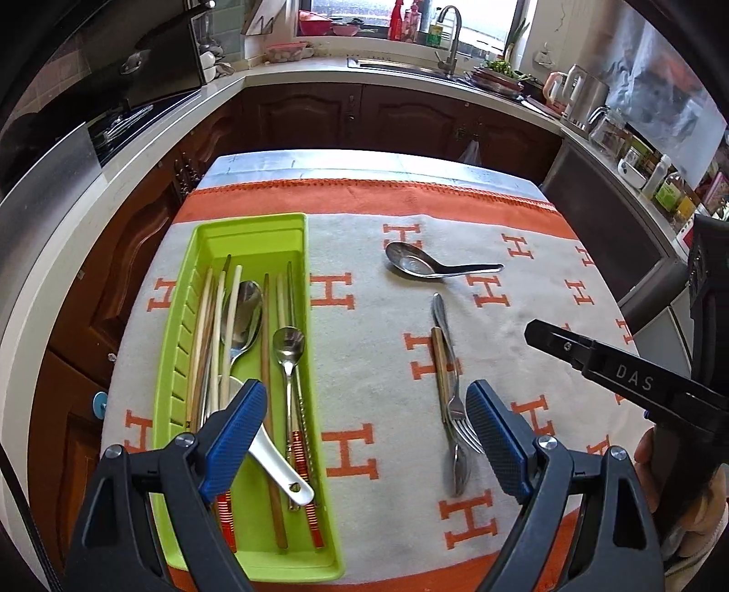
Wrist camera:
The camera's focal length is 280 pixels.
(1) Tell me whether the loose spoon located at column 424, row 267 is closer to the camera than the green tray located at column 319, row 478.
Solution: No.
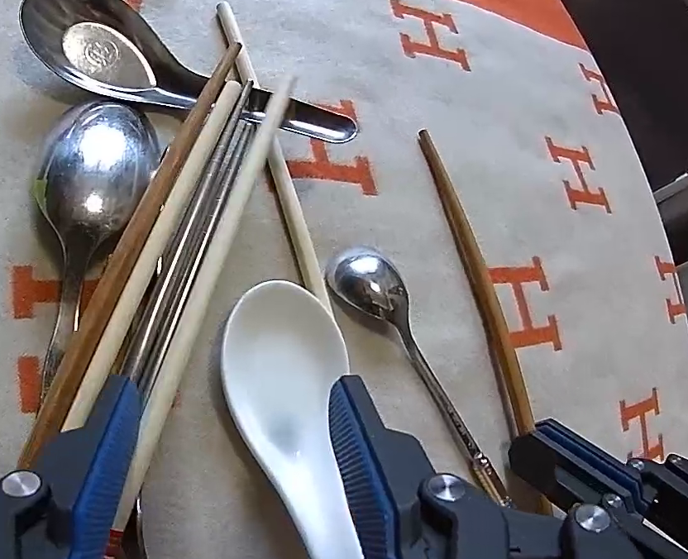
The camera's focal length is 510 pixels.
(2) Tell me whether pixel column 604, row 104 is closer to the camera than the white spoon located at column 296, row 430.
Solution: No.
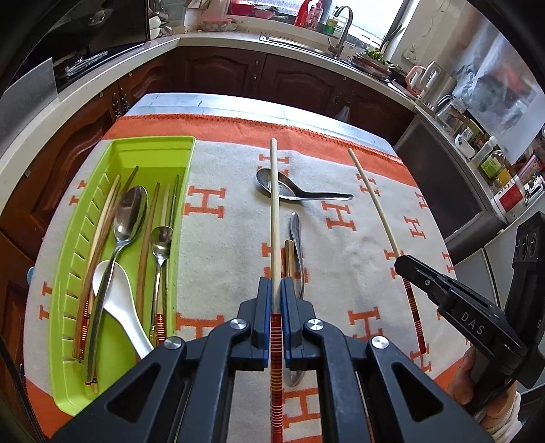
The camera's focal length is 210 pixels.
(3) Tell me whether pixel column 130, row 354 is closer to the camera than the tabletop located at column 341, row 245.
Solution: Yes.
